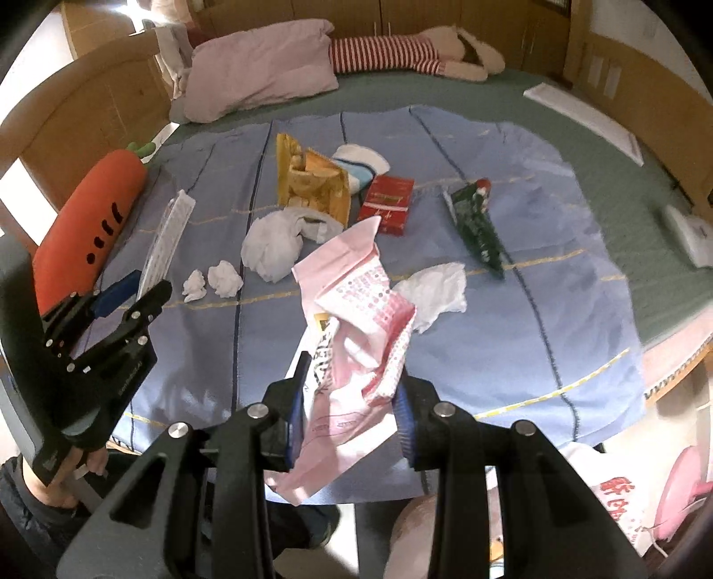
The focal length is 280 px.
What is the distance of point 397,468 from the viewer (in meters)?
0.198

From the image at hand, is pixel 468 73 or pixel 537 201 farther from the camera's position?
pixel 468 73

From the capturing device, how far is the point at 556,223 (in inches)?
12.18

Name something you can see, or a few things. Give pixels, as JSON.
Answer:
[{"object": "crumpled pink bag", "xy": [357, 321]}]

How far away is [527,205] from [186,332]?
0.492 metres

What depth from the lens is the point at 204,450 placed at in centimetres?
6.1

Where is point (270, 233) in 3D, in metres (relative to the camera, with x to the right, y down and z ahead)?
(-0.089, -0.060, 0.281)

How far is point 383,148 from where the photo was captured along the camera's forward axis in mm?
435

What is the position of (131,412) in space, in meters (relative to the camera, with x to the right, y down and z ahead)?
(-0.273, 0.151, 0.229)

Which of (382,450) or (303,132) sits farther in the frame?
(303,132)

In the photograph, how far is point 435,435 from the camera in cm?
6.8

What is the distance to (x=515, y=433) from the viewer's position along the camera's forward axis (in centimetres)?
6.2

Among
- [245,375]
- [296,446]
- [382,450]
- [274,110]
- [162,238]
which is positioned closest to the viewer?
[296,446]

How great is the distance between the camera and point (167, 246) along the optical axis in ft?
0.570

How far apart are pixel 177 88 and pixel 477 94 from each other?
3.525ft

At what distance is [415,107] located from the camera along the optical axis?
0.522 metres

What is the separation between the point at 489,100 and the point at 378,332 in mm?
821

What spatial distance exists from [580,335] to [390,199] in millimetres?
288
